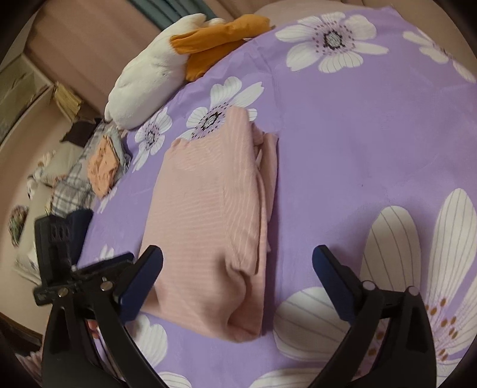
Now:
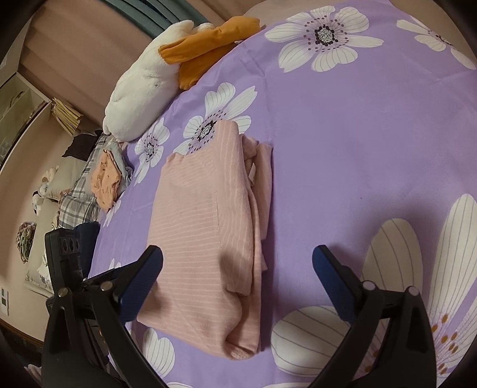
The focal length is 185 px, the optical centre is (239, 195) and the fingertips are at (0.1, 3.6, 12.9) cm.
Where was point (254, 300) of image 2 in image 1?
[258, 280]
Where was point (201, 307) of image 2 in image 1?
[202, 287]
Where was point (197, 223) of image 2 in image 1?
[202, 203]
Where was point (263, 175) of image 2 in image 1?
[270, 162]
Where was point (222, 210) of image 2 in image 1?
[228, 191]
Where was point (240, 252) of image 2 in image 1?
[246, 230]
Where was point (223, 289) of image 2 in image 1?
[227, 268]
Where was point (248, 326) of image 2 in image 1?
[252, 307]
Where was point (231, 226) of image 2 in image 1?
[238, 205]
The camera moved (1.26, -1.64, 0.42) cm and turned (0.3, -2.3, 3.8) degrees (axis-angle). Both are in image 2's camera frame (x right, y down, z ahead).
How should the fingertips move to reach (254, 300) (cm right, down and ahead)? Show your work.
Same point in image 1: (258, 280)
Lens distortion: too large to triangulate
Estimated depth ≈ 12.5 cm
Right of the camera ≈ 1.1 cm
Down from the camera ≈ 8.0 cm
From the fingertips = (right, down, depth) - fingertips = (1.1, 8.0, 12.5) - (0.1, 3.6, 12.9) = (1.0, 4.4, -0.4) cm
Between the fingers? no
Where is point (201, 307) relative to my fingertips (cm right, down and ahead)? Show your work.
Same point in image 1: (202, 287)
Lens distortion: too large to triangulate
Estimated depth ≈ 13.5 cm
Right of the camera ≈ -3.3 cm
Down from the camera ≈ 9.6 cm
From the fingertips = (right, down, depth) - fingertips = (-3.3, 9.6, 13.5) - (0.1, 3.6, 12.9) = (-3.4, 6.0, 0.6) cm
Between the fingers? no
